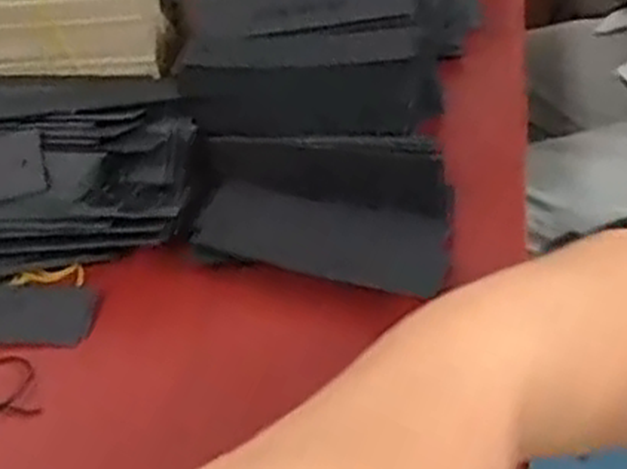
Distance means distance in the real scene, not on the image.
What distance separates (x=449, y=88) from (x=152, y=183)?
20.4 cm

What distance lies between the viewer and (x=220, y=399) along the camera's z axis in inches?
16.31

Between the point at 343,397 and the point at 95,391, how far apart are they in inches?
10.27

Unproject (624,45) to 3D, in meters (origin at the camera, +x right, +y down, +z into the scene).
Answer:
(0.361, -0.220, 1.064)

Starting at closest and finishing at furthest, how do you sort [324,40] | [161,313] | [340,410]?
[340,410] → [161,313] → [324,40]

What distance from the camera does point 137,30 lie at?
55.1cm

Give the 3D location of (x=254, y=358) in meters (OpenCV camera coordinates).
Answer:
(-0.026, 0.056, 0.420)

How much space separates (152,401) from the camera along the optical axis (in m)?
0.42

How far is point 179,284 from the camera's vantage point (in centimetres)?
46.1

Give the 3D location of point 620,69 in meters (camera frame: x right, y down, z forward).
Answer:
(0.351, -0.190, 1.050)

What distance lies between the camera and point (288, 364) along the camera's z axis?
16.33 inches

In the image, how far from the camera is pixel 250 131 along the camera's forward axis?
508mm

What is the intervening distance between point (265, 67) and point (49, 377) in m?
0.20

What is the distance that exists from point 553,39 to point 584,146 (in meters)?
0.27

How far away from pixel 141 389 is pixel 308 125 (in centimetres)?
17.0

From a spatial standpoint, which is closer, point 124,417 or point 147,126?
point 124,417

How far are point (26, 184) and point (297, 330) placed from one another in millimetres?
163

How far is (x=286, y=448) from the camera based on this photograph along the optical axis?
19.0cm

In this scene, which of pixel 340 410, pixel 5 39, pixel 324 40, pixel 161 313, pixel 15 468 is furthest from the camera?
pixel 5 39

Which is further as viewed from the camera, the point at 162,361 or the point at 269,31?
the point at 269,31

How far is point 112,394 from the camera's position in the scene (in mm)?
431

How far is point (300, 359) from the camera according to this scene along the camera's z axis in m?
0.41

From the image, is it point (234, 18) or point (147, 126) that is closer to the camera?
point (147, 126)
